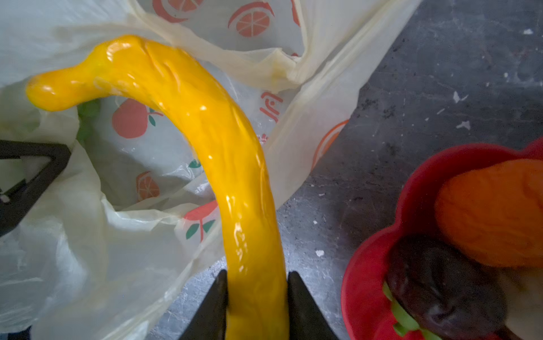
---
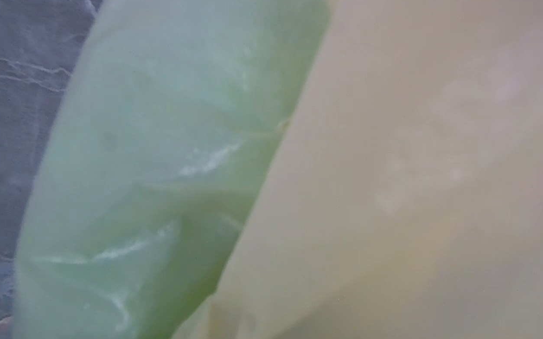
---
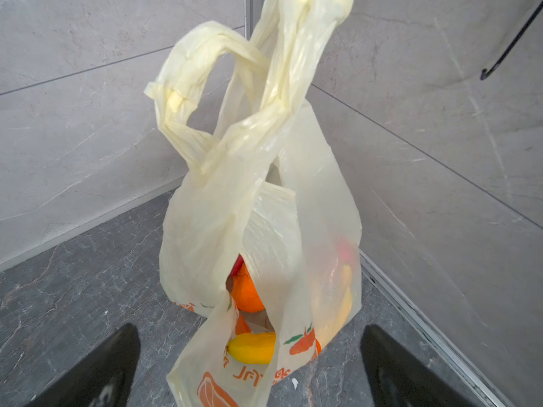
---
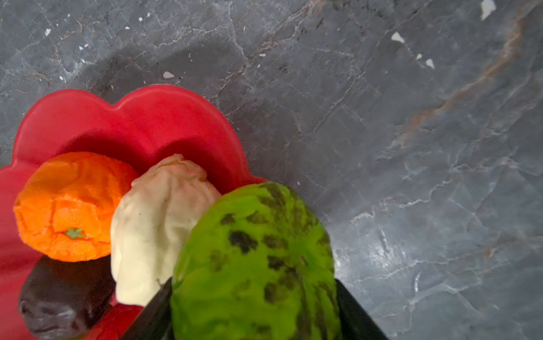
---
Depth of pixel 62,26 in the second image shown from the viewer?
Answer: 110 millimeters
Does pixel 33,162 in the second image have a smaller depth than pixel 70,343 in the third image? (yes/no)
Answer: yes
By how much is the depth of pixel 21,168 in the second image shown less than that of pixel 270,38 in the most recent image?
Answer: 36 millimeters
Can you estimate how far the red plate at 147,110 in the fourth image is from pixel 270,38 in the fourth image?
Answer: 95 millimeters
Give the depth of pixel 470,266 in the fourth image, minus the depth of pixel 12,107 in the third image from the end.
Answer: 38 millimeters
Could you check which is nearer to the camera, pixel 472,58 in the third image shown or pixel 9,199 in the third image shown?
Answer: pixel 472,58 in the third image shown
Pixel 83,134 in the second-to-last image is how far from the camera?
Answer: 333 millimeters
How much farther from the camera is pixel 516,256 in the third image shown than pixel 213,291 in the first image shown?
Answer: 203 millimeters
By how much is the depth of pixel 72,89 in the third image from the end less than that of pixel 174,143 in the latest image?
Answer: 29 millimeters
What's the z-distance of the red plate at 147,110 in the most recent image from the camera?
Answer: 126 millimeters
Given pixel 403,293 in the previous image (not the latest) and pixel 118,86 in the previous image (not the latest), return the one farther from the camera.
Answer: pixel 403,293 in the previous image (not the latest)
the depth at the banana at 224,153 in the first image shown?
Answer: 76 millimeters
